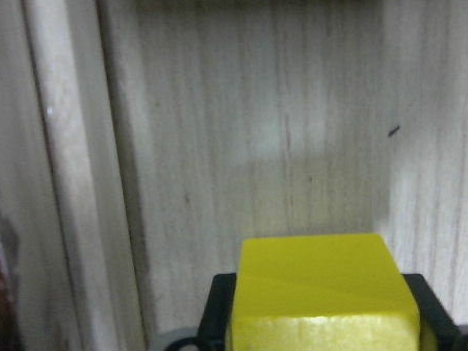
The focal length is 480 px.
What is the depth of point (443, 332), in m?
0.12
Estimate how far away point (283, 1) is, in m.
0.15
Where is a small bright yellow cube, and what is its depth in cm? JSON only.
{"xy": [325, 306], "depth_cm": 12.6}
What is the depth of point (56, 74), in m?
0.11
